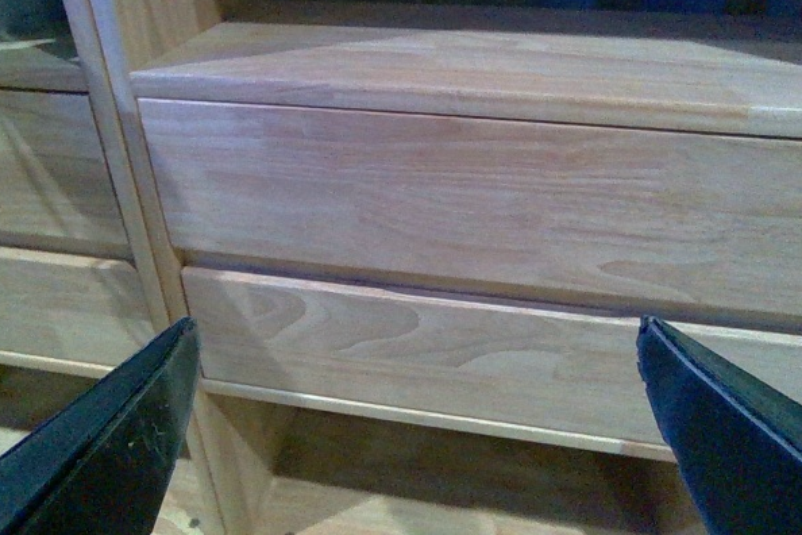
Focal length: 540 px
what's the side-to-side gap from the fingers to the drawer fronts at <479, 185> Right 6.5 centimeters.
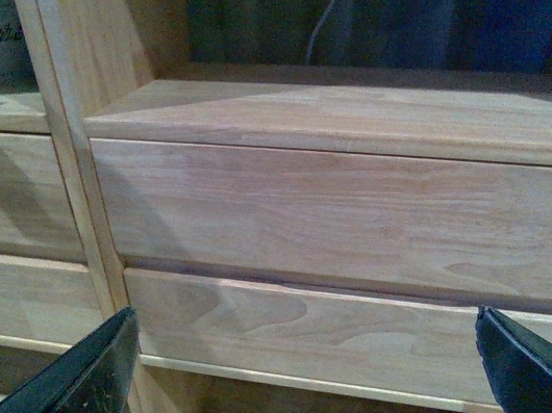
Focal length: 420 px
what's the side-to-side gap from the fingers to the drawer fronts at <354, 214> Right 6.6 centimeters.
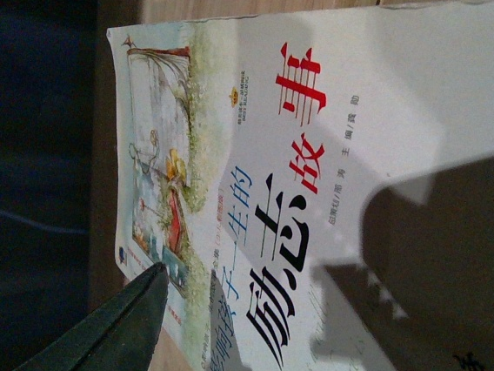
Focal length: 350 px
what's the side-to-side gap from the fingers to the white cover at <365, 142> Right 1.1 centimeters.
